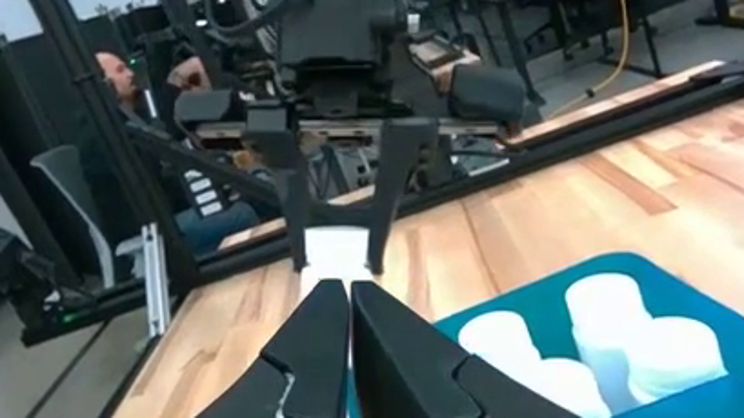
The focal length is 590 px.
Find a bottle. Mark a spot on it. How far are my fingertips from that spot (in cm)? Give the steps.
Where the fingertips would meet: pixel (359, 312), depth ≈ 10.9 cm
Bottle: pixel (672, 353), depth ≈ 25.2 cm
Forward = object depth − fingertip depth = 25.2 − 10.9 = 14.3 cm
Right of the fingertips ≈ 14.8 cm
Down from the fingertips ≈ 4.3 cm
Distance = √(forward² + right² + down²) = √(14.3² + 14.8² + 4.3²) = 21.0 cm
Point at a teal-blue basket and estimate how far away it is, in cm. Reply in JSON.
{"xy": [735, 398], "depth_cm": 24.6}
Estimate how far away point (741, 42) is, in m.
3.20
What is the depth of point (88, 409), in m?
2.54
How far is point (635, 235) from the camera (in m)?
0.49
